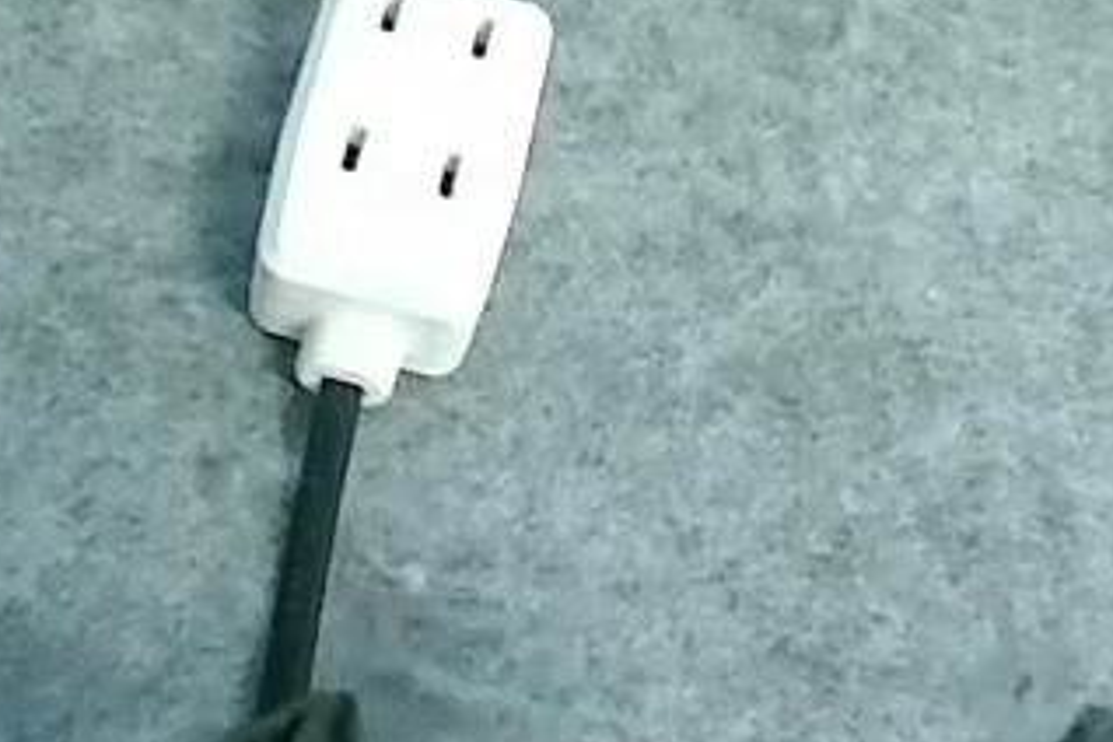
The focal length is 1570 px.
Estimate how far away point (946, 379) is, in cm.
22.0
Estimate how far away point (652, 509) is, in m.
0.202
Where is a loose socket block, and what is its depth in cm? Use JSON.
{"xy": [404, 173], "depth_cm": 19.5}
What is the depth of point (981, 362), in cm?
22.2
